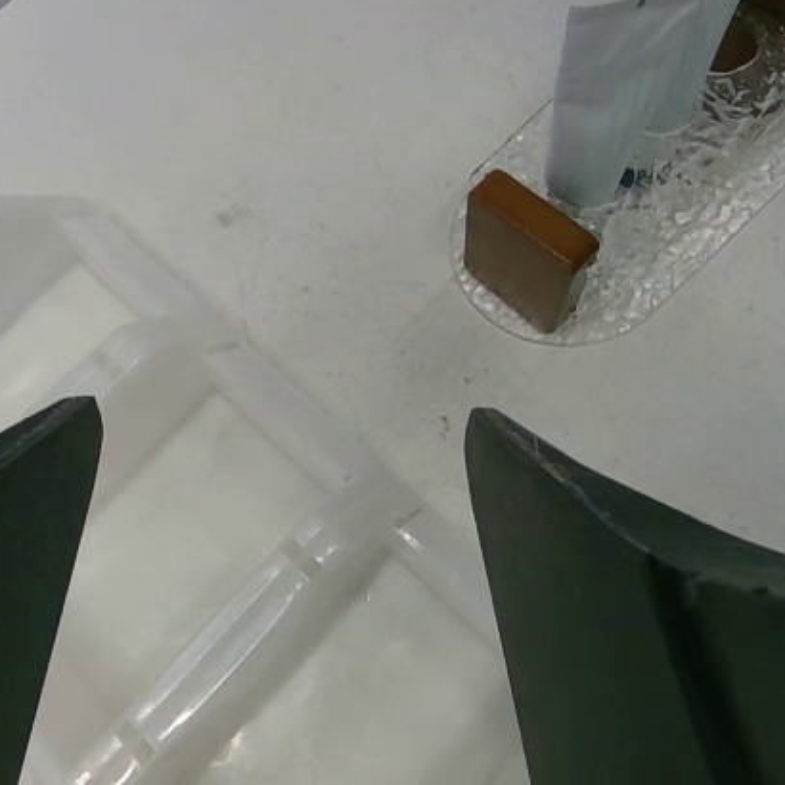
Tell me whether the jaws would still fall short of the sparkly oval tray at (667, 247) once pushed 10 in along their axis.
no
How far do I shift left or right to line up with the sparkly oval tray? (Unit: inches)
right: 7.6
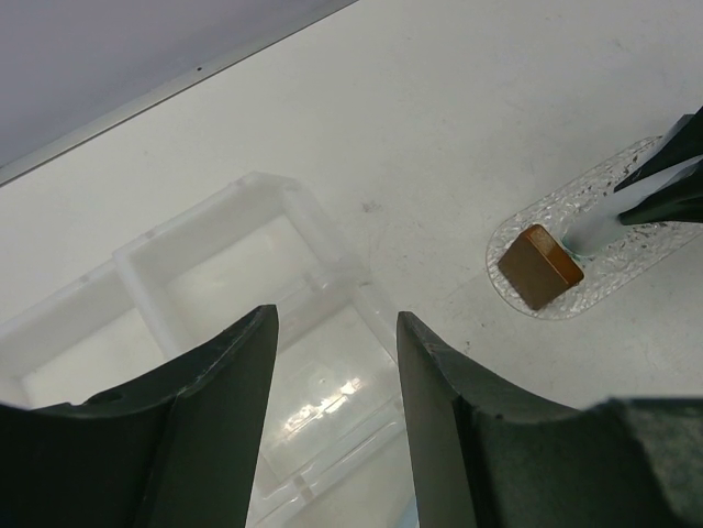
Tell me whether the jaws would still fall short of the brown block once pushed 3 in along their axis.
yes
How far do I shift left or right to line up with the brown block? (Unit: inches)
right: 6.4
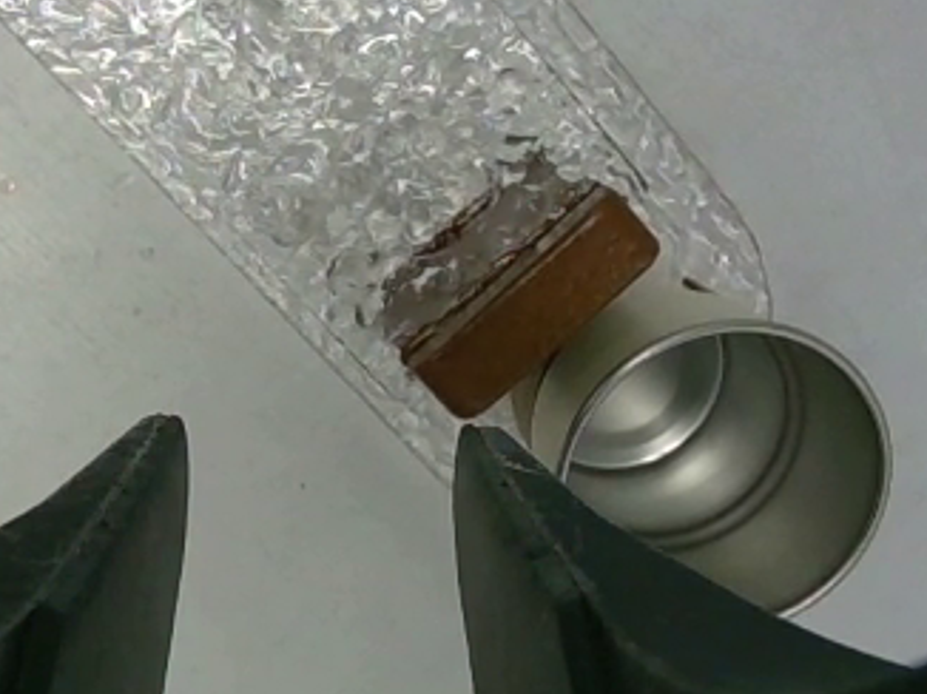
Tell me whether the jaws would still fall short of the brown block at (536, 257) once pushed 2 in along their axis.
yes
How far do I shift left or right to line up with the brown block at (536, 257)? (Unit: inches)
right: 1.8
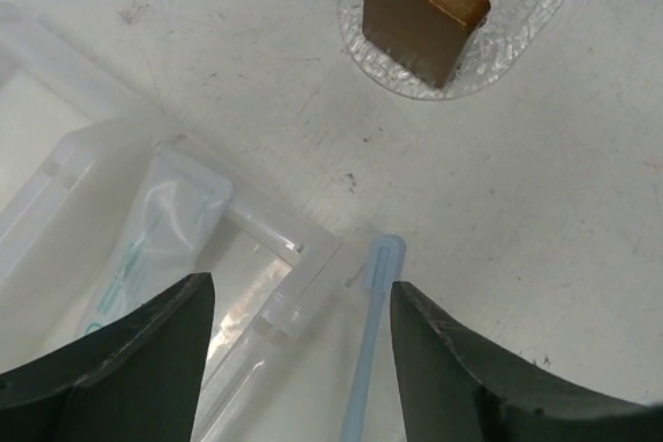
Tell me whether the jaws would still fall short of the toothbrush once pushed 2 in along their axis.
yes
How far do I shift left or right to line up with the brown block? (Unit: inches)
right: 2.0
